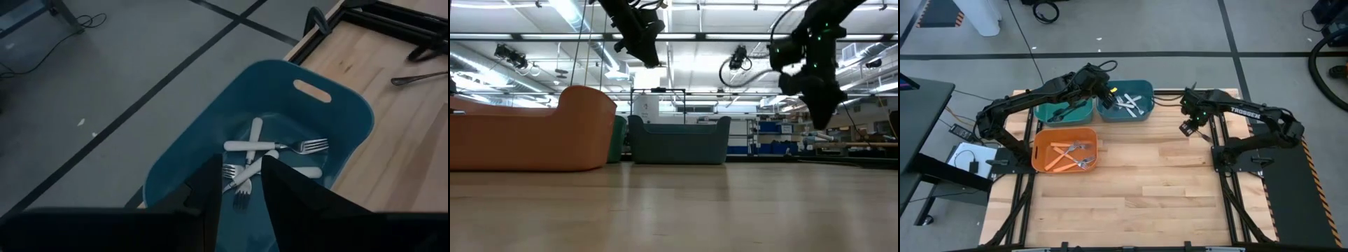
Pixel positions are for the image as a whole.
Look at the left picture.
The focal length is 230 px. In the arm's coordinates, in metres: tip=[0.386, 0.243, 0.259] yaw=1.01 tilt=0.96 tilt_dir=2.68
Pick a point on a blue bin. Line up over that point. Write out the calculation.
Blue bin: pixel (350, 111)
Going straight down, the gripper lands at: (259, 245)
Offset right in the picture: about 0.140 m
Offset up in the picture: about 0.149 m
Picture right, in the arm's axes = (cos(yaw), sin(yaw)) = (cos(1.01), sin(1.01)) = (0.532, 0.847)
Picture up, in the arm's axes = (-sin(yaw), cos(yaw)) = (-0.847, 0.532)
Move = offset right * picture right + offset up * picture up = 0.140 * (0.532, 0.847) + 0.149 * (-0.847, 0.532) = (-0.052, 0.198) m
Goal = tip + move = (0.386, 0.243) + (-0.052, 0.198) = (0.334, 0.441) m
Length of the move = sqrt((-0.052)^2 + 0.198^2) = 0.205 m
Already lined up (within 0.02 m)? 0.205 >= 0.02, so no
